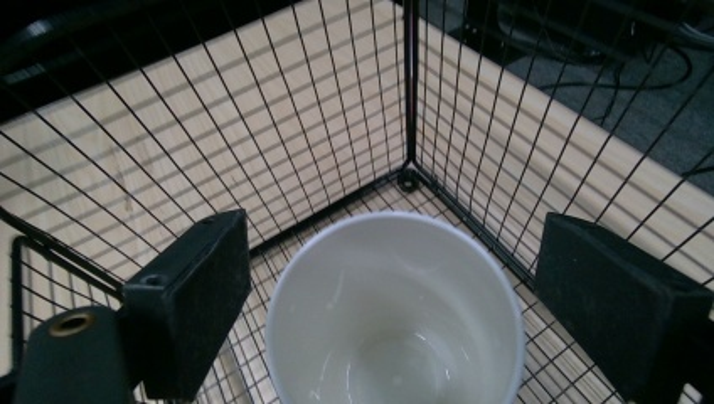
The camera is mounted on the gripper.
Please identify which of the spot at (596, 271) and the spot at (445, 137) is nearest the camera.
The spot at (596, 271)
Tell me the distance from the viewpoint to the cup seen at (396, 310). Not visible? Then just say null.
0.163 meters
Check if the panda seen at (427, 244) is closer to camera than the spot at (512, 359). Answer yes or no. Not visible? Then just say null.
null
